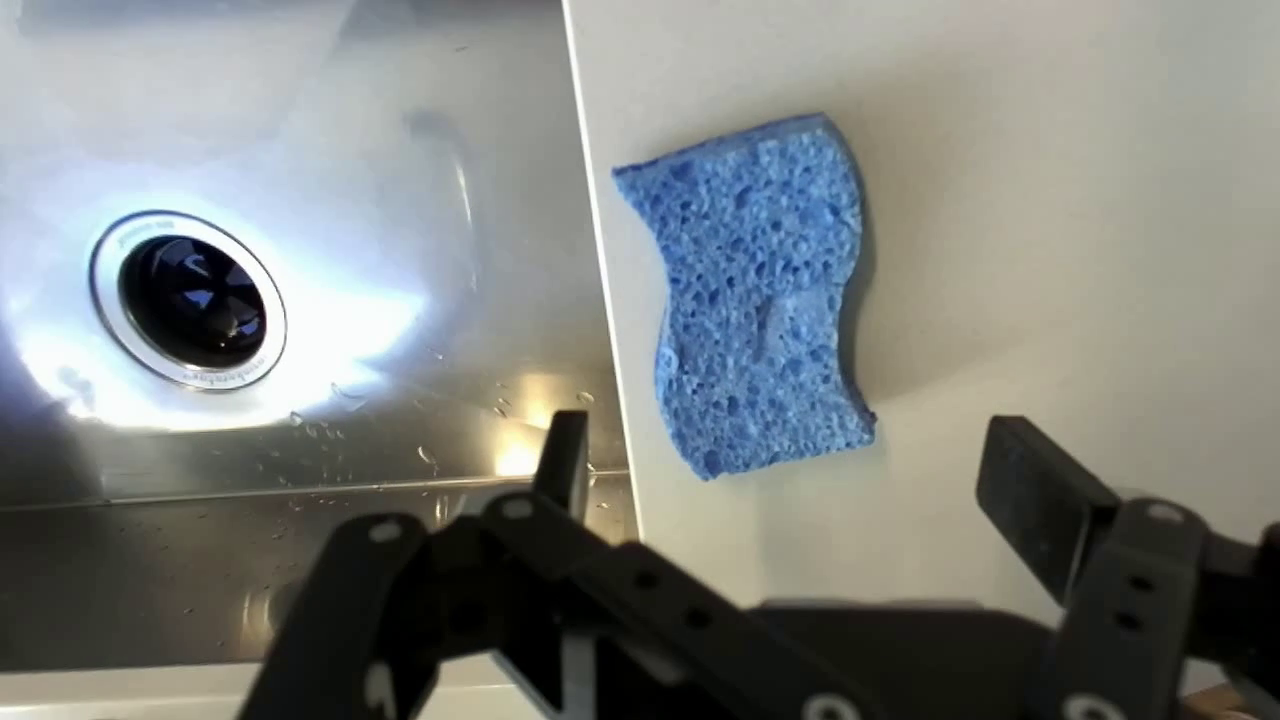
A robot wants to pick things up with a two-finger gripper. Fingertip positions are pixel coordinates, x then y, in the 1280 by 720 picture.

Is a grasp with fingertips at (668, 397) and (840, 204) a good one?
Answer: No

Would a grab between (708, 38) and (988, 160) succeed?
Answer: No

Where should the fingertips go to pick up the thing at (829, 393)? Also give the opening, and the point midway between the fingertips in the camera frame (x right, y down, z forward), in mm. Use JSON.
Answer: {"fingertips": [[621, 332], [882, 282]], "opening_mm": 86, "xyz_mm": [34, -18, 240]}

